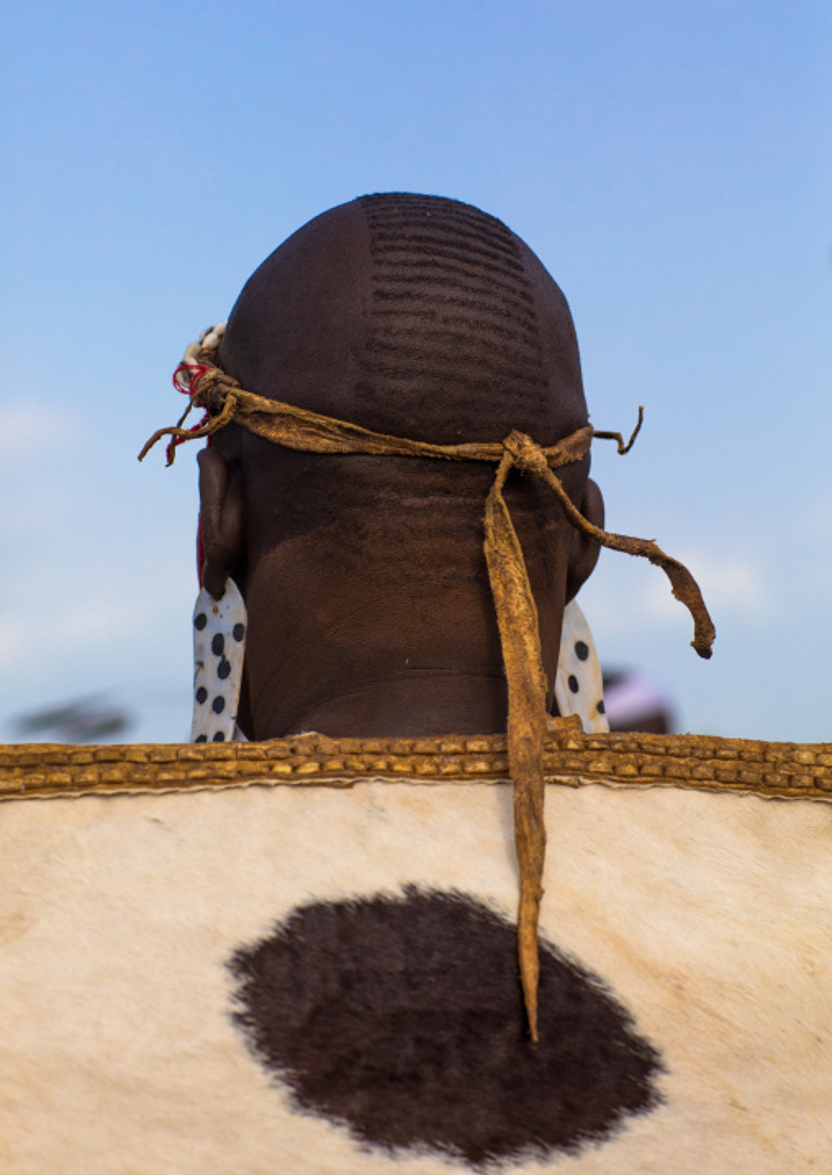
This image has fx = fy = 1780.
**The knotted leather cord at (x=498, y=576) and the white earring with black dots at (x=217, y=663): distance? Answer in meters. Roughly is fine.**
Looks like 0.26 m.

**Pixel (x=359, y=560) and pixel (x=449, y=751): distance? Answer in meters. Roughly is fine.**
Looks like 0.13 m.

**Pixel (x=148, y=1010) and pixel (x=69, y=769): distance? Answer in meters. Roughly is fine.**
Looks like 0.09 m.

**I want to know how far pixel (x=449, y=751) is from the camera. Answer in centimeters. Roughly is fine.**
Approximately 60 cm.

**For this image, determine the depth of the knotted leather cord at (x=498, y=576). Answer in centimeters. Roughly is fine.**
The camera is 67 cm from the knotted leather cord at (x=498, y=576).

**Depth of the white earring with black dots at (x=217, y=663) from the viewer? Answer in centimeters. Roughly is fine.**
Approximately 90 cm.

